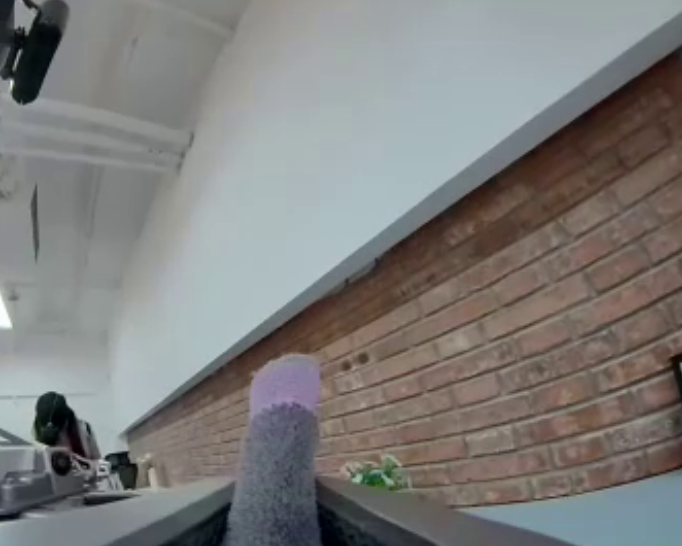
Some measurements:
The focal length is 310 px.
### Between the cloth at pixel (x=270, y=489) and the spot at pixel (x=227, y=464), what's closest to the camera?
Should be the cloth at pixel (x=270, y=489).

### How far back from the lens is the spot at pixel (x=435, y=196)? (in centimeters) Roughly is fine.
Somewhere near 69 centimeters.

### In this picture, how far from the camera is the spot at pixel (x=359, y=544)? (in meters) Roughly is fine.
Estimated at 0.06 meters.

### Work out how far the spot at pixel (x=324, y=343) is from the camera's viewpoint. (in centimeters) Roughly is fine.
102 centimeters from the camera.

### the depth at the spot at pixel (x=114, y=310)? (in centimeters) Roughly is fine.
Depth: 342 centimeters.

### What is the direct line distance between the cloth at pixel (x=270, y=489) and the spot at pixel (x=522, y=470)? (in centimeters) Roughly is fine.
74 centimeters or so.

